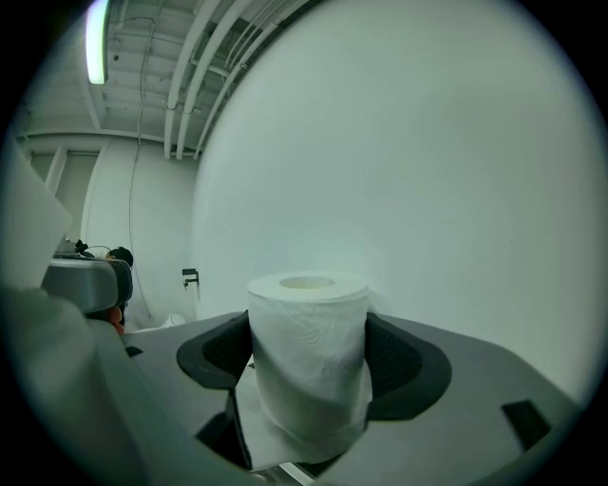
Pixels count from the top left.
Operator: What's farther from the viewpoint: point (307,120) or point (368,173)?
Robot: point (307,120)
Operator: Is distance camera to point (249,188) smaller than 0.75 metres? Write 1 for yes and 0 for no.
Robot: 1
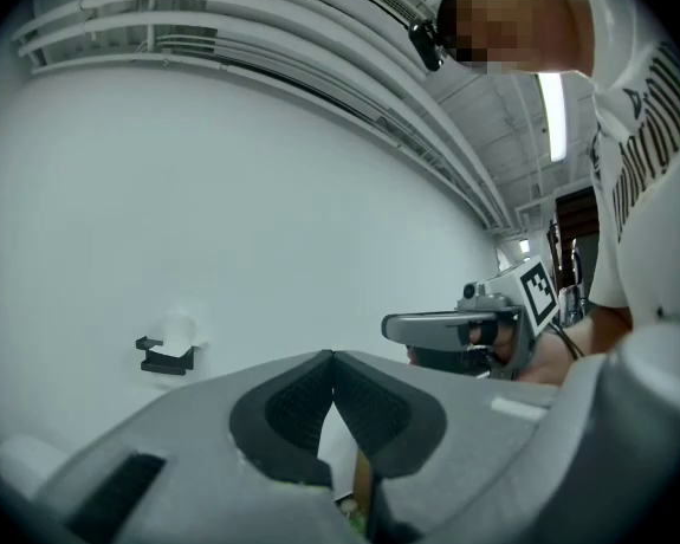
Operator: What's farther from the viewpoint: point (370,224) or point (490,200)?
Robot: point (490,200)
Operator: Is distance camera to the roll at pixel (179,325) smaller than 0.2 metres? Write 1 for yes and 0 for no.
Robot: 0
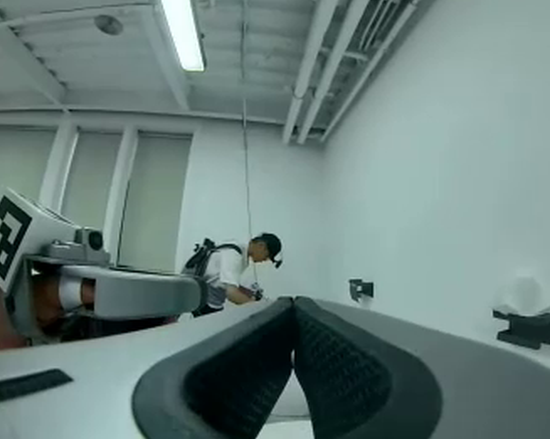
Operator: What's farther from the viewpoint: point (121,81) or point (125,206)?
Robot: point (125,206)
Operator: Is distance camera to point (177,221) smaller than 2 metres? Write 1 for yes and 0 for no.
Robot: 0
